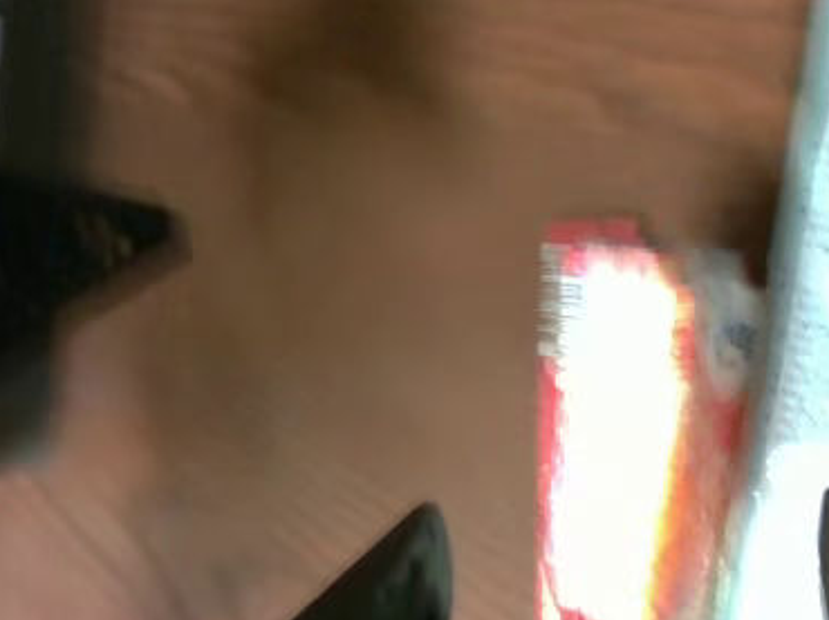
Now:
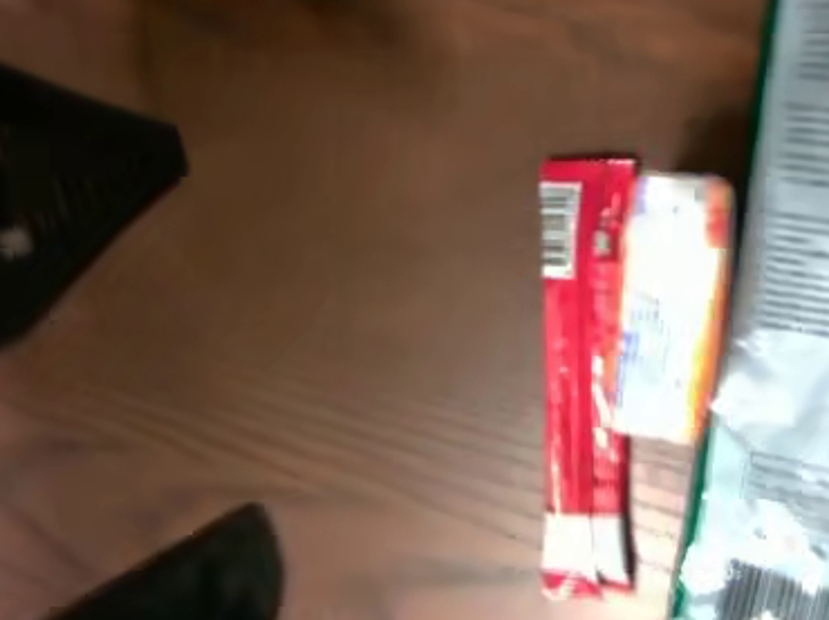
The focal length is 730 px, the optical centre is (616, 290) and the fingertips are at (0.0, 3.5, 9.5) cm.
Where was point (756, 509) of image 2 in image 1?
out of view
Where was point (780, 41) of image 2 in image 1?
[828, 98]
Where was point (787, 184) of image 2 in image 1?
out of view
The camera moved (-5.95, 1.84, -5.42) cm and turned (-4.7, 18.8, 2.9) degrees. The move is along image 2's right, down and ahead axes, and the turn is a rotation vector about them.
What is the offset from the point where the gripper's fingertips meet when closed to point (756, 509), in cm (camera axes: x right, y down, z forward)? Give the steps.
In image 1: out of view, so can't triangulate
Depth by eye ≈ 23.7 cm
Right of the camera = (x - centre x) · depth / focal length = (756 - 616) · 23.7 / 730 = 4.5 cm
Down from the camera = (y - centre y) · depth / focal length = (509 - 290) · 23.7 / 730 = 7.1 cm
From the fingertips = (right, down, depth) - fingertips = (4.5, 7.1, 23.7) - (0.0, 3.5, 9.5) = (4.5, 3.6, 14.2) cm
Is that point where the fingertips would close? no
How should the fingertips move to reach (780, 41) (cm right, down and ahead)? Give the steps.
In image 1: (828, 98)
Lens distortion: small
With the camera's turn undone = (828, 98) rotated by (4.7, -18.8, -2.9) degrees = (574, 36)
Shift in x = 574 - 780 = -206 px
Pixels from centre = 574 - 616 = -42 px
Depth = (focal length · move right - pixels from centre · move ahead) / shift = (730 · (-5.95) - (-42) · (-5.42)) / (-206) = (-4343.5 - 227.64) / (-206) = -4571.14 / (-206) = 22.2 cm
Right of the camera = (x - centre x) · depth / focal length = (780 - 616) · 22.2 / 730 = 5.0 cm
Down from the camera = (y - centre y) · depth / focal length = (41 - 290) · 22.2 / 730 = -7.6 cm
From the fingertips = (right, down, depth) - fingertips = (5.0, -7.6, 22.2) - (0.0, 3.5, 9.5) = (5.0, -11.1, 12.7) cm
Is that point where the fingertips would close? no
